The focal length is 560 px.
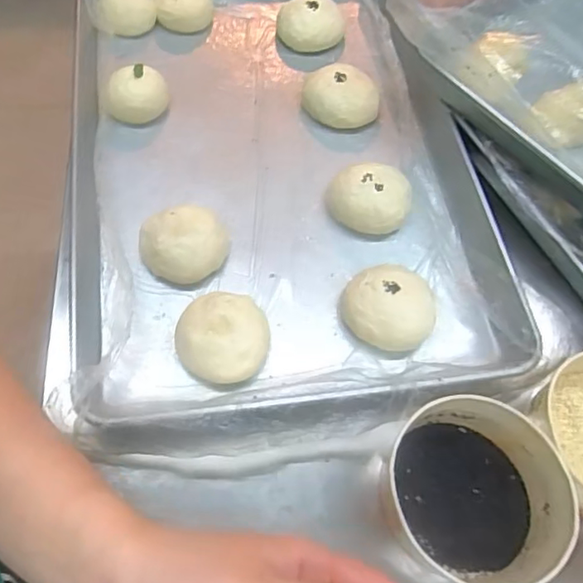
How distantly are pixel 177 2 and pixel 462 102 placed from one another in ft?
1.234

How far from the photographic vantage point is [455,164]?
608 mm

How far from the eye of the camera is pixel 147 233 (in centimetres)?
53.3

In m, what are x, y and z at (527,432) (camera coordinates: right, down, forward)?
(0.182, 0.109, 0.471)

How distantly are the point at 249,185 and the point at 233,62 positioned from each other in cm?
19.1

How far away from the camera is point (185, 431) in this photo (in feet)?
1.468

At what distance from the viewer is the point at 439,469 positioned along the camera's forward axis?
1.628 feet

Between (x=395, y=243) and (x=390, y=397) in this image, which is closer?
(x=390, y=397)

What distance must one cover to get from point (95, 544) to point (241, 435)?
0.216 meters

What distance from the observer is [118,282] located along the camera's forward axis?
20.79 inches

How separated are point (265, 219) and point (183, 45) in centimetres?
28.2

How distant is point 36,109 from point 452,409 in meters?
1.798

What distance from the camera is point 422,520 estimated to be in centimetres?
48.0

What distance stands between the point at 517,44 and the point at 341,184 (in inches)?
9.30

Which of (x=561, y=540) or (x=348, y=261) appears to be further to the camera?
(x=348, y=261)

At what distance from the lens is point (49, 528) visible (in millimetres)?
250

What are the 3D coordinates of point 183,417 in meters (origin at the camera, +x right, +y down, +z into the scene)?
(-0.087, 0.099, 0.450)

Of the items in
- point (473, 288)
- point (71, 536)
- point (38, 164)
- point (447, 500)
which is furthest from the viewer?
point (38, 164)

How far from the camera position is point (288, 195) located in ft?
1.994

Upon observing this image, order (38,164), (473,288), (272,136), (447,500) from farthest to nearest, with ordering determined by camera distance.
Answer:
1. (38,164)
2. (272,136)
3. (473,288)
4. (447,500)

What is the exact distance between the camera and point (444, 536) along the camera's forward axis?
18.76 inches

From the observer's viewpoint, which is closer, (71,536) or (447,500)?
(71,536)

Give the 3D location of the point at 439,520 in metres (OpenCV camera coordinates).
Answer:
(0.116, 0.182, 0.481)
